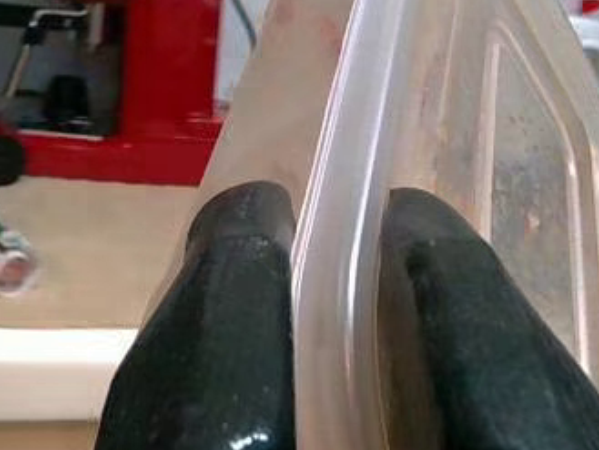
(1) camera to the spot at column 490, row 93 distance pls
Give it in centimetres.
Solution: approximately 17.4 centimetres
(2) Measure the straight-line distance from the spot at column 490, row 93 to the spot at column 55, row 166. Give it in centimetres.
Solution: approximately 62.2 centimetres
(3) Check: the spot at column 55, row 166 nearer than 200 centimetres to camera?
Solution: yes
